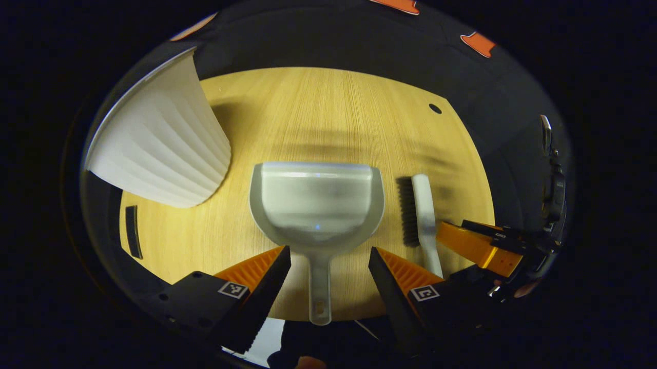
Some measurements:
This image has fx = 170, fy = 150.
camera-nearest of point <441, 129> and point <392, 236>: Point <392, 236>.
depth of point <401, 279>: 8.6 centimetres.
point <427, 95> distance from viewpoint: 36.2 centimetres.
point <440, 157> distance from viewpoint: 27.4 centimetres.
